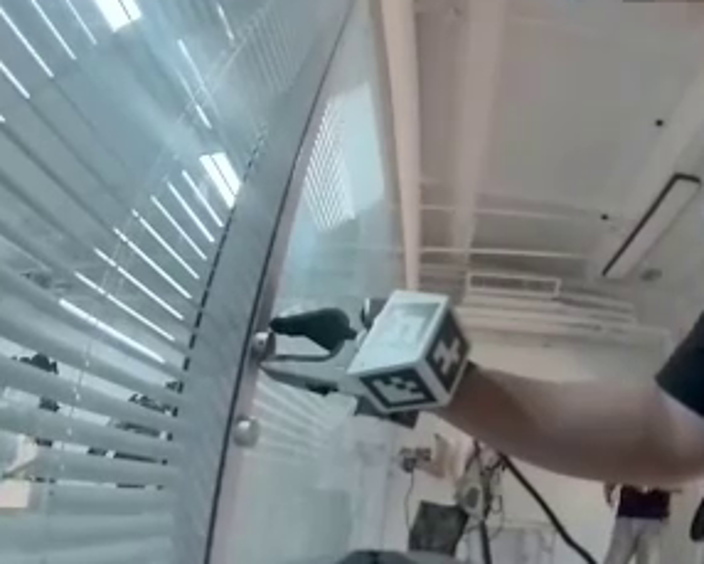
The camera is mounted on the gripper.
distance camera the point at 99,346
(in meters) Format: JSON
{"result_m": 0.240}
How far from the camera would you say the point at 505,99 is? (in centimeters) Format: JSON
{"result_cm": 249.2}
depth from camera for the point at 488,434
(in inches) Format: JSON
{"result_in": 12.7}
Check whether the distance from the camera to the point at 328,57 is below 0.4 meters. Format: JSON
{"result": false}
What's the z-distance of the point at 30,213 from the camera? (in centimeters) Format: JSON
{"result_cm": 18.9}
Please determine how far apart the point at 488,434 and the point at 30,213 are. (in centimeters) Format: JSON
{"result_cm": 40.1}
